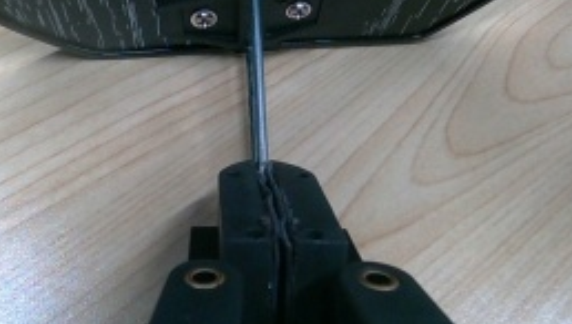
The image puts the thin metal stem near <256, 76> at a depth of 10.5 cm.
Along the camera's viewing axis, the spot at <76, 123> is 12.2 cm out.
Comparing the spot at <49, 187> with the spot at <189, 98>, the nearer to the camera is the spot at <49, 187>.
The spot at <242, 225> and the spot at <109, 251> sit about 4.3 cm from each other.
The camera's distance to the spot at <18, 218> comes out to 10.4 cm.
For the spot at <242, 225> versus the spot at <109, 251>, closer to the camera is the spot at <242, 225>.
